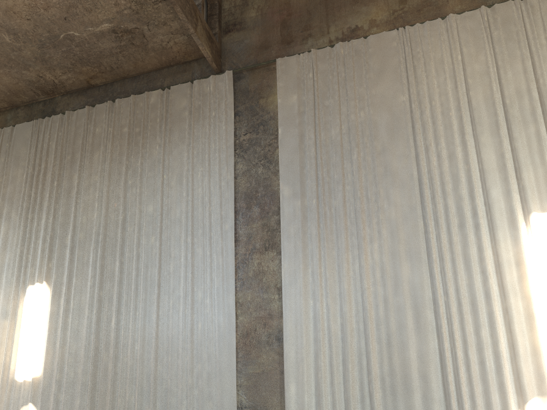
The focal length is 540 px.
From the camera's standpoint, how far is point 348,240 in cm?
957

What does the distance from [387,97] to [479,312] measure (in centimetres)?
439

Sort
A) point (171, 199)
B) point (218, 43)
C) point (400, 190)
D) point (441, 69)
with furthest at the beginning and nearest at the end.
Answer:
point (218, 43) → point (171, 199) → point (441, 69) → point (400, 190)

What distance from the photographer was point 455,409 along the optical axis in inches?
310

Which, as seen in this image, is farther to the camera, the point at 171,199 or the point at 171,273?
the point at 171,199

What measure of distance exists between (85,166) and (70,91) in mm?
2402

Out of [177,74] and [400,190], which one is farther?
[177,74]

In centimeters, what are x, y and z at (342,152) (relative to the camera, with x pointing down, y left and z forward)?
(-96, -130, 1030)

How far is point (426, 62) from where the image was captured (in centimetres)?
1047

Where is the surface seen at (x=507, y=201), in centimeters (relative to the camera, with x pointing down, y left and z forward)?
(-4, -383, 897)

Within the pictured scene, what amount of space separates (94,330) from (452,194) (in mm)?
7148

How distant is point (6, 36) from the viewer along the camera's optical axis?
11.7 m

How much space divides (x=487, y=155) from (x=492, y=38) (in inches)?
93.2

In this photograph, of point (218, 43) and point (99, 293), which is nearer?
point (99, 293)

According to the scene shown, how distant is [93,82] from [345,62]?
6.10m

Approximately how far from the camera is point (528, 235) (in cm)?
869

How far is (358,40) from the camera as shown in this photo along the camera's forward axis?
36.7 feet

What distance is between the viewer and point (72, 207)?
11778 millimetres

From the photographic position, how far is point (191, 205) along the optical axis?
10799mm

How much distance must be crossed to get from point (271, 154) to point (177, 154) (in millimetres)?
2030

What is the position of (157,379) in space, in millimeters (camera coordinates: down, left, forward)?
(3197, 2131, 9536)

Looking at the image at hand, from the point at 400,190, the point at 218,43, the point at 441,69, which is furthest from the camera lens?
the point at 218,43

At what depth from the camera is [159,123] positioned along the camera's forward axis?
39.2 ft
